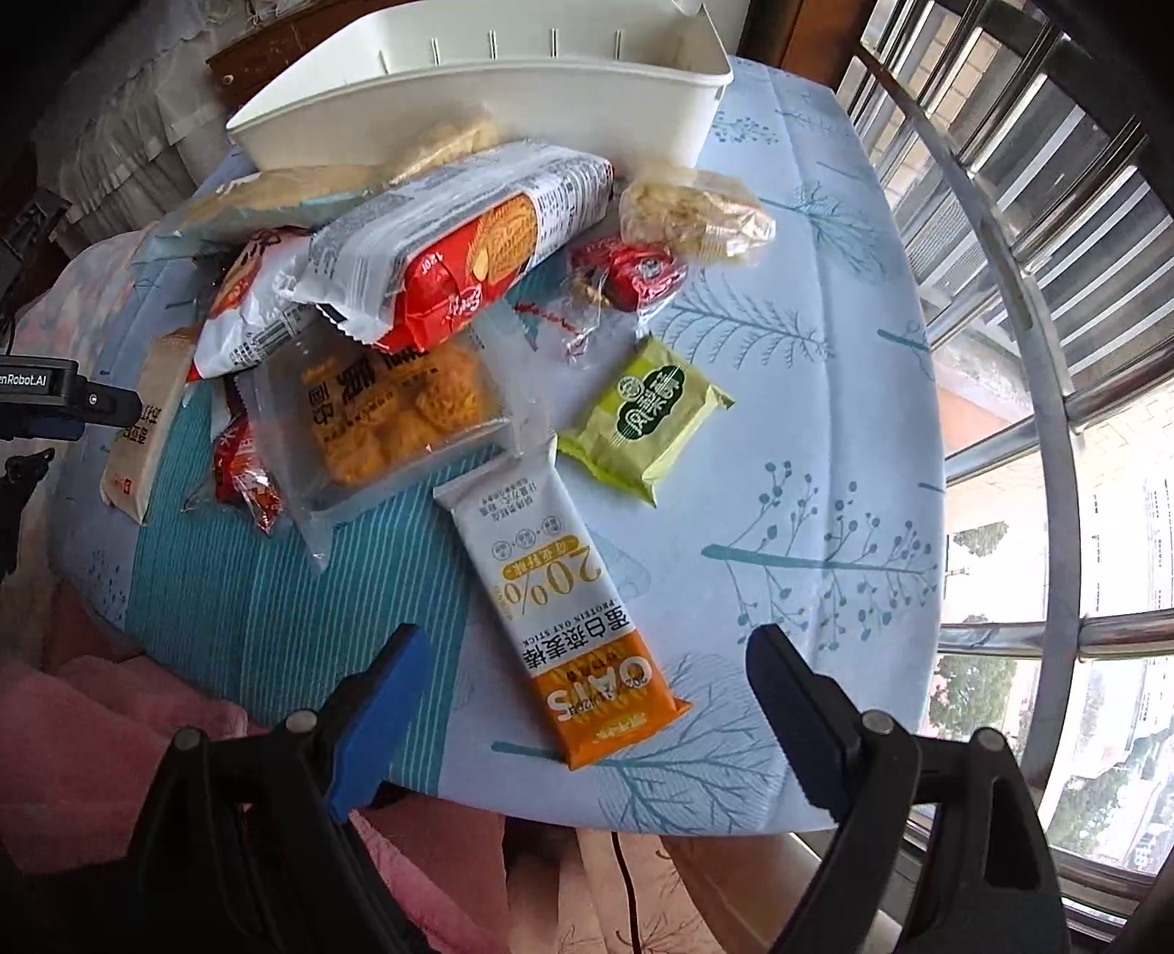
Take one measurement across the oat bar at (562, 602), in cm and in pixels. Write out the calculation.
True size ≈ 4.3 cm
Edge pixels: (505, 631), (610, 580)
Apparent size = √((610 - 505)² + (631 - 580)²) = 117 px
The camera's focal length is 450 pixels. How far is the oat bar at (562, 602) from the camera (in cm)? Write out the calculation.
Depth = focal length · true size / apparent size = 450 · 4.3 / 117 = 16.5 cm
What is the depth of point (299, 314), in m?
0.153
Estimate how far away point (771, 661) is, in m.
0.098
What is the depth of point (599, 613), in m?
0.158
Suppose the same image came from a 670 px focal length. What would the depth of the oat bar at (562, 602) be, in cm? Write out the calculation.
Depth = focal length · true size / apparent size = 670 · 4.3 / 117 = 24.6 cm
